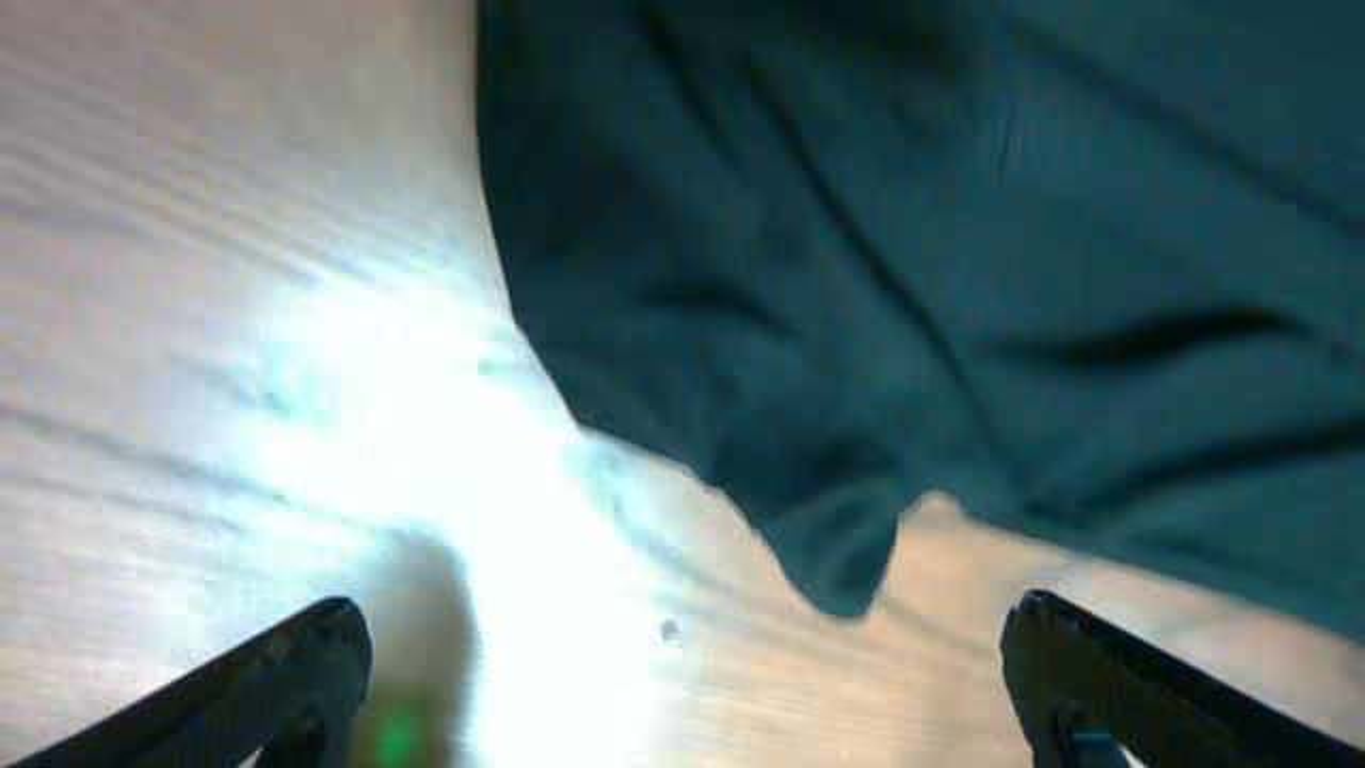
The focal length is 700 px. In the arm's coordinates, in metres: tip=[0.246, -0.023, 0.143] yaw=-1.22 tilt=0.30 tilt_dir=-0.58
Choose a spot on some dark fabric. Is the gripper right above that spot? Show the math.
Dark fabric: pixel (930, 246)
Where the gripper would land: (578, 360)
Offset right in the picture ~ 0.130 m
Offset up in the picture ~ 0.038 m
Picture right, in the arm's axes = (cos(yaw), sin(yaw)) = (cos(-1.22), sin(-1.22)) = (0.344, -0.939)
Picture up, in the arm's axes = (-sin(yaw), cos(yaw)) = (0.939, 0.344)
Move = offset right * picture right + offset up * picture up = 0.130 * (0.344, -0.939) + 0.038 * (0.939, 0.344) = (0.080, -0.109) m
New position = tip + move = (0.246, -0.023) + (0.080, -0.109) = (0.326, -0.132) m
Length of the move = sqrt(0.080**2 + (-0.109)**2) = 0.135 m
Lined up (within 0.02 m)? 0.135 >= 0.02, so no
